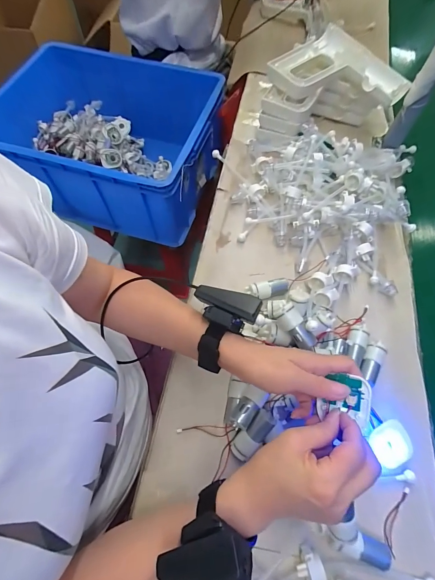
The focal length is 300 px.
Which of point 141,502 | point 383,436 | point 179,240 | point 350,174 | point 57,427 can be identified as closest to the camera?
point 57,427

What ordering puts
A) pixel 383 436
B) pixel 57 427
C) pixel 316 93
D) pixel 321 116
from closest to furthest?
pixel 57 427 < pixel 383 436 < pixel 316 93 < pixel 321 116

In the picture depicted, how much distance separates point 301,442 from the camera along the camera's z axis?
259 mm

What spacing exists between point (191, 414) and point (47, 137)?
2.867 feet

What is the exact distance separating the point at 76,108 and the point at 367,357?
1020mm

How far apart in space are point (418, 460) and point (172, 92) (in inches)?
38.36

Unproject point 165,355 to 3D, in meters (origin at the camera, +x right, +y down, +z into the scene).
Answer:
(-0.092, 0.117, 0.532)

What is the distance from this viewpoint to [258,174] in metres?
0.555

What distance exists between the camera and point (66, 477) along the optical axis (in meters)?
0.214

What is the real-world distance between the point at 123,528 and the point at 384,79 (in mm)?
802

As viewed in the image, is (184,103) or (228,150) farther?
(184,103)

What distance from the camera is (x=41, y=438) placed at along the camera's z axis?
0.658ft

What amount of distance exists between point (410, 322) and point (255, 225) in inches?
11.15

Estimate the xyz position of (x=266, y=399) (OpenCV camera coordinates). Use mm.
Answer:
(60, 133, 360)

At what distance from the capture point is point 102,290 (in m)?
0.369

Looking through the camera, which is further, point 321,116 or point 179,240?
point 179,240

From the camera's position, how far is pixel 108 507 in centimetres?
36.0

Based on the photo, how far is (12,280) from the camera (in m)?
0.196

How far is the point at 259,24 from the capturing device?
84.2 centimetres

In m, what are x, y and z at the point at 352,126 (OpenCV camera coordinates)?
(0.292, -0.355, 0.656)

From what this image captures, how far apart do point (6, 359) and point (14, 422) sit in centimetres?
4.1

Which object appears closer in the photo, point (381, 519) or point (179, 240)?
point (381, 519)

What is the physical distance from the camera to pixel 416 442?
381mm
